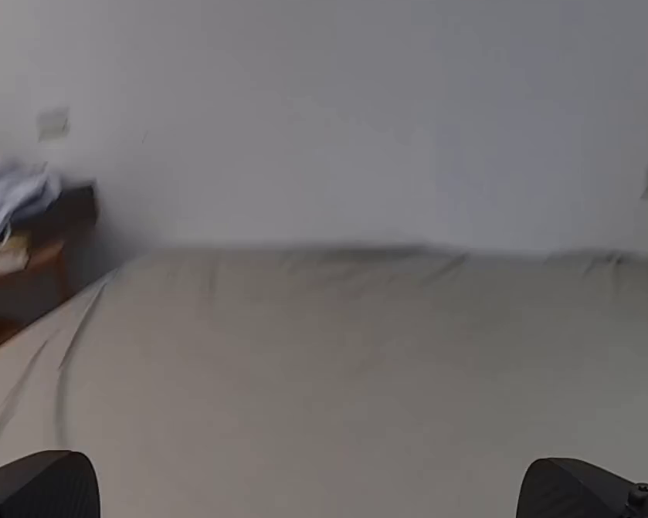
What depth would a depth sensor at the camera report for the point at (x=602, y=42)? Use centimetres.
=> approximately 105.5 cm
What depth would a depth sensor at the camera report for the point at (x=537, y=370)? Use centimetres.
=> approximately 71.3 cm
What depth would a depth sensor at the camera report for the point at (x=180, y=191)? Use centimetres.
=> approximately 145.2 cm
What depth would a depth sensor at the camera report for the point at (x=317, y=434)? Use centimetres.
=> approximately 60.1 cm
What depth would a depth sensor at the camera report for the point at (x=473, y=61)? Use centimetres.
=> approximately 115.8 cm
What depth would a depth sensor at the camera report for the point at (x=642, y=421)? Use centimetres.
=> approximately 54.3 cm
